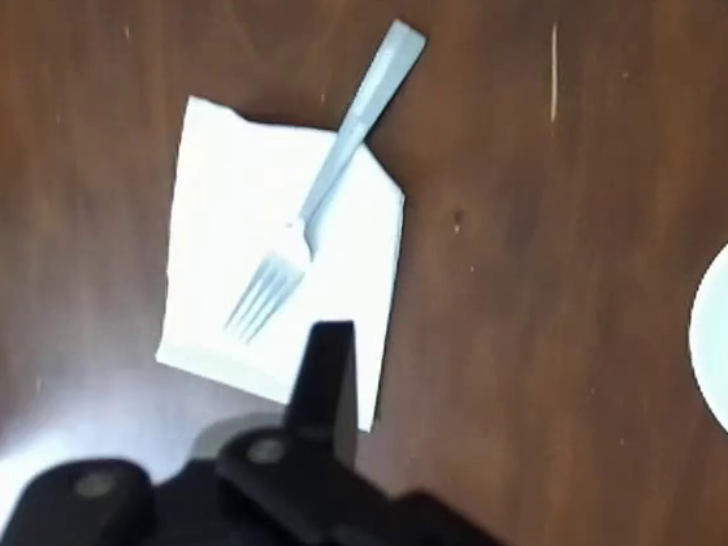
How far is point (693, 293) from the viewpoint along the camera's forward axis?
0.447 meters

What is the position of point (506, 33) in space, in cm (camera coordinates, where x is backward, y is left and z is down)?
(-45.2, -6.9, -11.6)

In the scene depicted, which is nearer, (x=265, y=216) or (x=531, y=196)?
(x=531, y=196)

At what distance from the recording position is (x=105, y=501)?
0.107 metres

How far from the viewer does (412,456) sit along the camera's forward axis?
21.52 inches

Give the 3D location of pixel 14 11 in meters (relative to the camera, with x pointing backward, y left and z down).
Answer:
(-0.587, 0.208, -0.158)

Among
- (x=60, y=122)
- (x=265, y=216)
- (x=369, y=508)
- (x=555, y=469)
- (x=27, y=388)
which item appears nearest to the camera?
(x=369, y=508)

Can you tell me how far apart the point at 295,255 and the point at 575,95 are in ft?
0.604

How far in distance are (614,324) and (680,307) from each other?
34 millimetres

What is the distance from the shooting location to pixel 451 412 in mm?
527

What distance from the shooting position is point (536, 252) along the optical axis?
0.478 metres

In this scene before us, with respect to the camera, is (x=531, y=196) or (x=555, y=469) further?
(x=555, y=469)

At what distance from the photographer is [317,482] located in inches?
4.34

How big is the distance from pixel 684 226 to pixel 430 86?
5.63 inches

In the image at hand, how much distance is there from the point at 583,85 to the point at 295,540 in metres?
0.376

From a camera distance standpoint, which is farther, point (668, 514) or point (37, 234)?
point (37, 234)

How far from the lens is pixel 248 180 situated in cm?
54.3

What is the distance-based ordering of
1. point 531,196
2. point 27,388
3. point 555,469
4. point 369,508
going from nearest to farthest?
point 369,508 → point 531,196 → point 555,469 → point 27,388

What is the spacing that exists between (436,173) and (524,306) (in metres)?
0.082

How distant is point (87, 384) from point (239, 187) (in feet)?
0.633

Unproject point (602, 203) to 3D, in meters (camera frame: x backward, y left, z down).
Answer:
(-0.455, -0.116, -0.034)

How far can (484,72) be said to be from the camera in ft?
1.518

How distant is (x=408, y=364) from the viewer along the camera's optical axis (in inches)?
20.87
